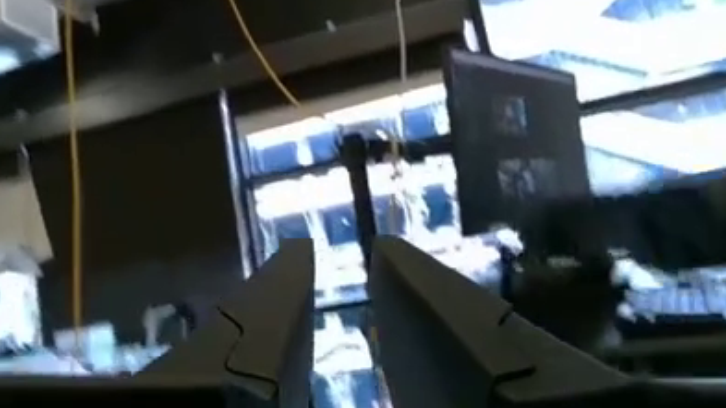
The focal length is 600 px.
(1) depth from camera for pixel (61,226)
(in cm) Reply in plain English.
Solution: The distance from the camera to pixel (61,226) is 341.5 cm.
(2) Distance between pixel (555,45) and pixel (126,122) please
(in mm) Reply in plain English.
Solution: Measured in 3D, the distance from pixel (555,45) to pixel (126,122) is 2488 mm.
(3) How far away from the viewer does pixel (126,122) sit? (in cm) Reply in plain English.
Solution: From the viewpoint of this photo, pixel (126,122) is 349.2 cm away.
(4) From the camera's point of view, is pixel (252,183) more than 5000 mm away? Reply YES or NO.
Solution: NO
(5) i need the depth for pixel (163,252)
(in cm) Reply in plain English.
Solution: From the lens, pixel (163,252) is about 341.4 cm away.
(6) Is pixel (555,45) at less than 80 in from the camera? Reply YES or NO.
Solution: NO
